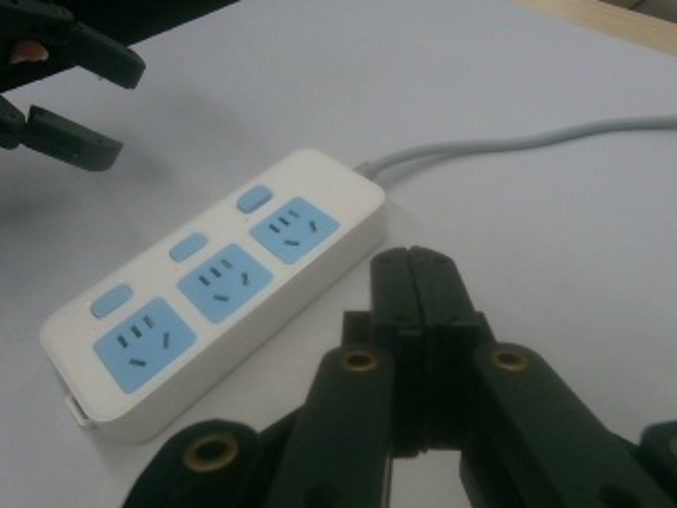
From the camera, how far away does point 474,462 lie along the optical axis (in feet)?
0.23

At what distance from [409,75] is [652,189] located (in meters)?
0.19

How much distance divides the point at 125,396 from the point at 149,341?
0.02 m

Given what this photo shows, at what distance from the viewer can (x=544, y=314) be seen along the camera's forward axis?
0.22m

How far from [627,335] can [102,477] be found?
0.780 feet

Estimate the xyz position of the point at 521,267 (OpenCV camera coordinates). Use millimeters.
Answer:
(96, 7, 234)

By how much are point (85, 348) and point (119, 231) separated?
10.5 cm

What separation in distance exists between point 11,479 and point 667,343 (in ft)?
0.96

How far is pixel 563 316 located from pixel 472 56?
243mm

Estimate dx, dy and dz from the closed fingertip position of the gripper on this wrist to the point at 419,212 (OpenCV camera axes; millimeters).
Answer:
(32, -31, 155)

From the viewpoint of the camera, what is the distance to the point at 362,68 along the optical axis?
0.37 meters

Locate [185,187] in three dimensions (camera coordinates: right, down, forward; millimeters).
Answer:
(-100, -44, 308)

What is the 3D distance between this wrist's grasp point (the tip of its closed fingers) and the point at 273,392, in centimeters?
12.2

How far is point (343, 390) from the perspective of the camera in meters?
0.07

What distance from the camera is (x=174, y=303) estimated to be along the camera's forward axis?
0.21 meters

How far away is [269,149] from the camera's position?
0.32m

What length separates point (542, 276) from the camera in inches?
9.01

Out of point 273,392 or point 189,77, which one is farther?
point 189,77

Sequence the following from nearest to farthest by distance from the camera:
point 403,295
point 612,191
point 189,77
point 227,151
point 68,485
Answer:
point 403,295 → point 68,485 → point 612,191 → point 227,151 → point 189,77

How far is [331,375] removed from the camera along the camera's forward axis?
69 mm

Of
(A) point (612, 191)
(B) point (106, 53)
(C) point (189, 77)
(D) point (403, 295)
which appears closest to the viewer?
(D) point (403, 295)

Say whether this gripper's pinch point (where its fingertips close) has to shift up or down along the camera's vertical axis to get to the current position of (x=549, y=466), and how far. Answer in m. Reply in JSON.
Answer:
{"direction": "down", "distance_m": 0.017}

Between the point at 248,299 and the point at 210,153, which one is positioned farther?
the point at 210,153

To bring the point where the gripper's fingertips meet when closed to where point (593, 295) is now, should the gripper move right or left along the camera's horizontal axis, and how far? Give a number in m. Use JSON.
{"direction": "right", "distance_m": 0.110}

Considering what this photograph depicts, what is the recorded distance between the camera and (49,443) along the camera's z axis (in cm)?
20.9

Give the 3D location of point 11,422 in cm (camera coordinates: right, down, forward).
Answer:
(-14.8, 7.7, 21.8)

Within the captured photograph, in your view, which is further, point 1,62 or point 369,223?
point 1,62
